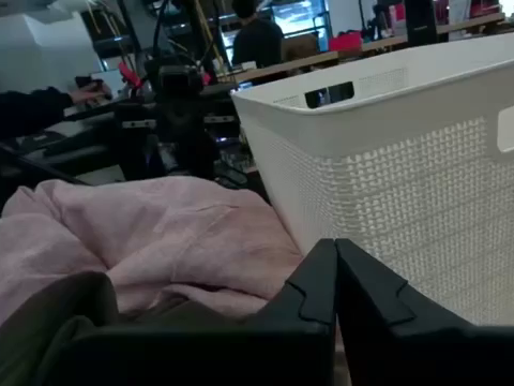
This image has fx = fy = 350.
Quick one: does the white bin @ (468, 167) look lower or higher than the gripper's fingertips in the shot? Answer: higher
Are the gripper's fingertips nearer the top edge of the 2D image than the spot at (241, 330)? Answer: yes
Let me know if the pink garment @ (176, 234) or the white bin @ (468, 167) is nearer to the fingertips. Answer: the white bin
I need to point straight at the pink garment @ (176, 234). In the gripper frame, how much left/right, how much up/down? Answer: left by 14.2 cm, then down by 11.1 cm
